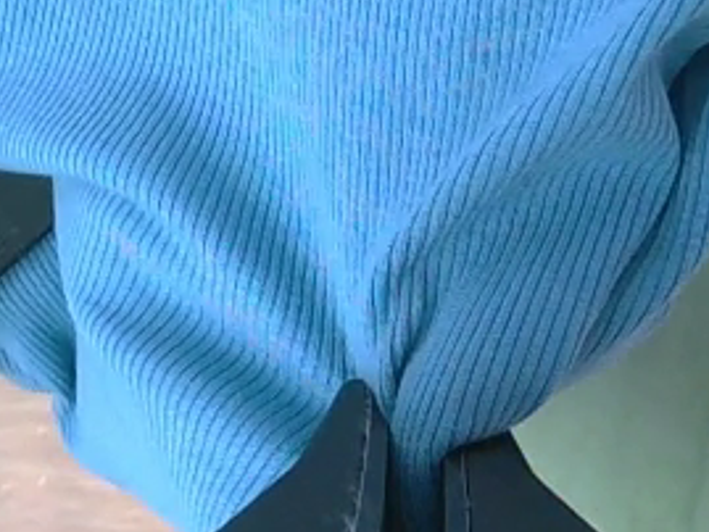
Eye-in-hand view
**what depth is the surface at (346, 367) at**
0.135 m

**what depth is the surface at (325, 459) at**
0.112 m

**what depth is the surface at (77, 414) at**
0.204 m

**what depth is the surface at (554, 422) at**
0.278 m

